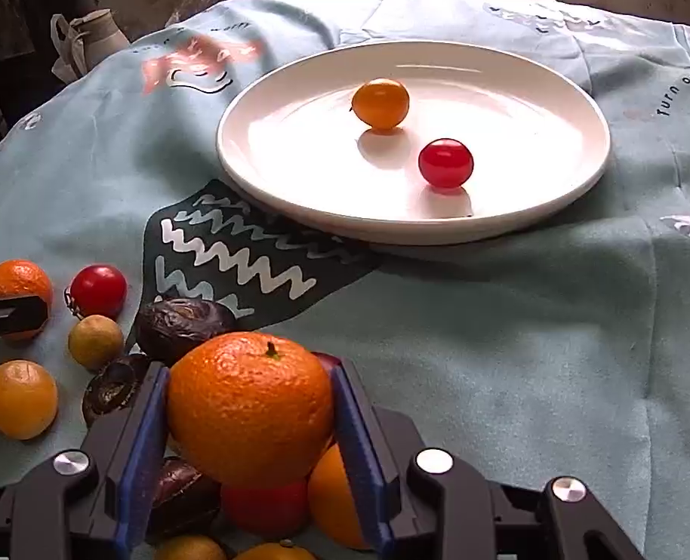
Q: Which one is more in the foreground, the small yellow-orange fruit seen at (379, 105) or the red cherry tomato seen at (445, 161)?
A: The red cherry tomato.
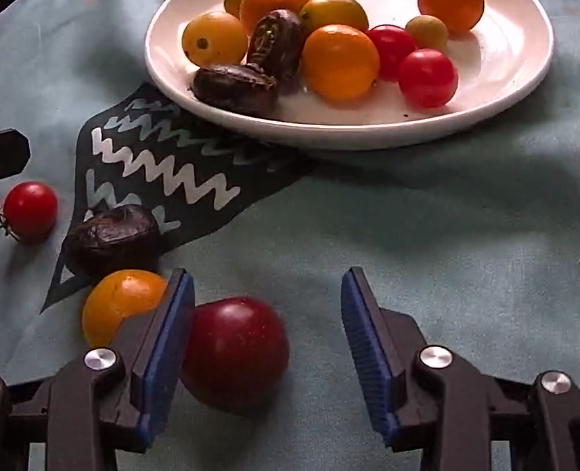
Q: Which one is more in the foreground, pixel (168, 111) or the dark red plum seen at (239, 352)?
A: The dark red plum seen at (239, 352).
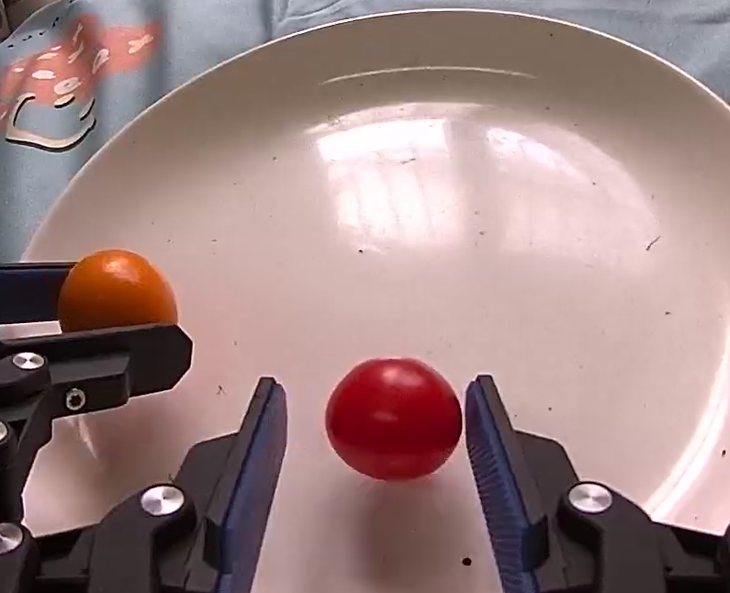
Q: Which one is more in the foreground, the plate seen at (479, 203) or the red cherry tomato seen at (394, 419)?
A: The red cherry tomato.
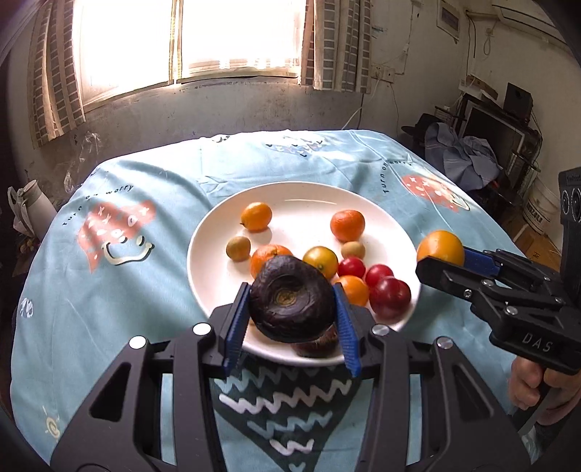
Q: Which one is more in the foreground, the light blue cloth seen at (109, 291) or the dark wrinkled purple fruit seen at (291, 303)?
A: The dark wrinkled purple fruit.
